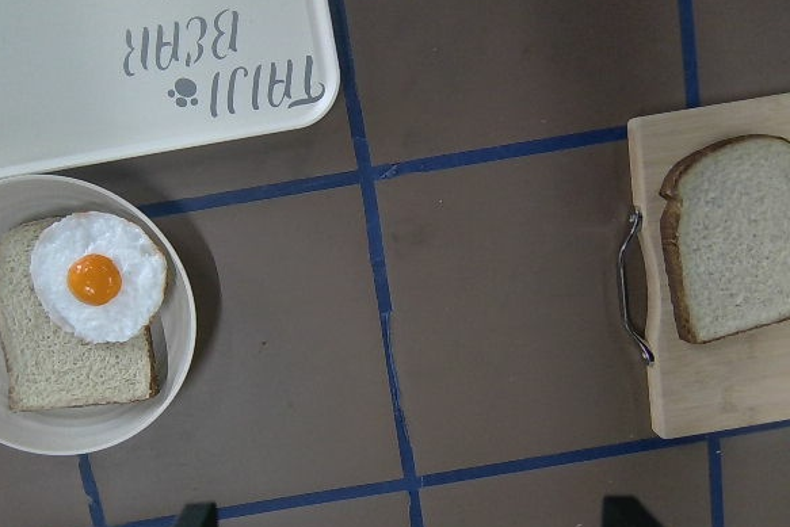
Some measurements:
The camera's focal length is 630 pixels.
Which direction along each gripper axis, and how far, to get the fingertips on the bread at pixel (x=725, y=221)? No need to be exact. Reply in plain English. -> 24 centimetres to the right, 7 centimetres up and 29 centimetres forward to reach the bread at pixel (x=725, y=221).
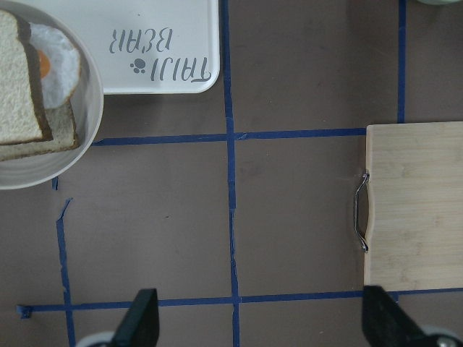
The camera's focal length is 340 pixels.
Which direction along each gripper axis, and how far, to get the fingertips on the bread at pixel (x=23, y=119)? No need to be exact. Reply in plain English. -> 20 centimetres to the left, 9 centimetres up and 14 centimetres forward to reach the bread at pixel (x=23, y=119).
